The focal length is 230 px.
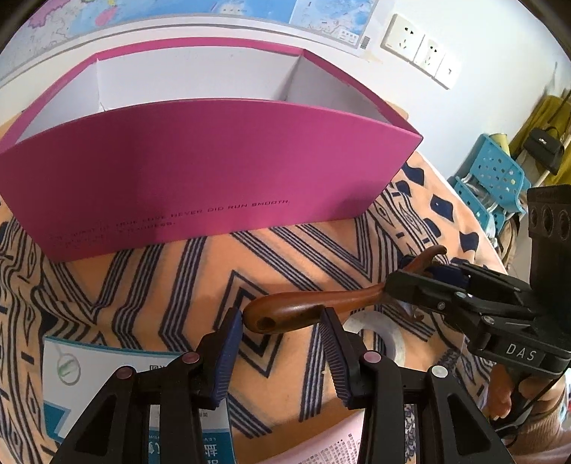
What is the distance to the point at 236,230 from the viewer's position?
0.174 m

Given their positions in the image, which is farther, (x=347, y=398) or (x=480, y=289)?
(x=480, y=289)

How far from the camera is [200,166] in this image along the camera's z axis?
11.2 centimetres

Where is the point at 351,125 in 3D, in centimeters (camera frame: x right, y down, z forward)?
(3.8, -6.3, 12.2)

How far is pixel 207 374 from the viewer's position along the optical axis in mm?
65

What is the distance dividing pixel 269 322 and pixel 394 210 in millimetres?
207

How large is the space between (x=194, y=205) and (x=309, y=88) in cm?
24.2

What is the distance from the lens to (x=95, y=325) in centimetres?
9.7

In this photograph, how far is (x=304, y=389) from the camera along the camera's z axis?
4.56 inches

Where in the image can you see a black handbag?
[545, 150]

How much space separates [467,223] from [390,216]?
20.2 cm

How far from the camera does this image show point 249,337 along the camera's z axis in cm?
12.9

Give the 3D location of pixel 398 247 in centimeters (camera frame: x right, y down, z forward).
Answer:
(11.5, 1.4, 21.6)

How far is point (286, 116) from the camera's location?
0.105 metres

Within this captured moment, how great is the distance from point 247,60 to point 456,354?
41.6 cm

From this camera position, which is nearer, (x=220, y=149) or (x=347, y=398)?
(x=347, y=398)

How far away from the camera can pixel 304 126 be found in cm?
11.4

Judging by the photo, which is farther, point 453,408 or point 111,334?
point 111,334
